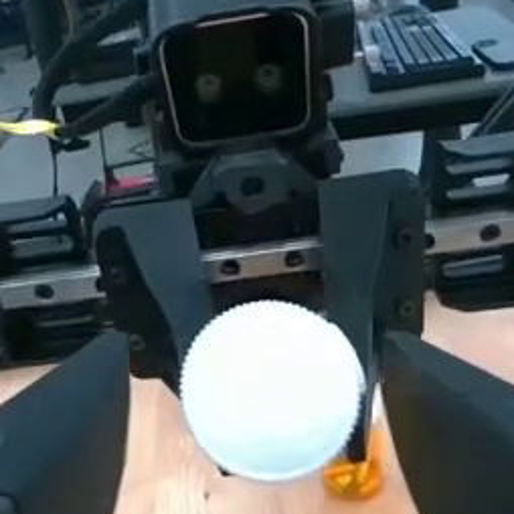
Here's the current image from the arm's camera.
I'd like to know the width of the white cap at (x=272, y=373). Measure in cm. Format: JSON
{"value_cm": 2.7}

Depth to the white cap at (x=272, y=373), please. Measure in cm. Format: JSON
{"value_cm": 9.4}

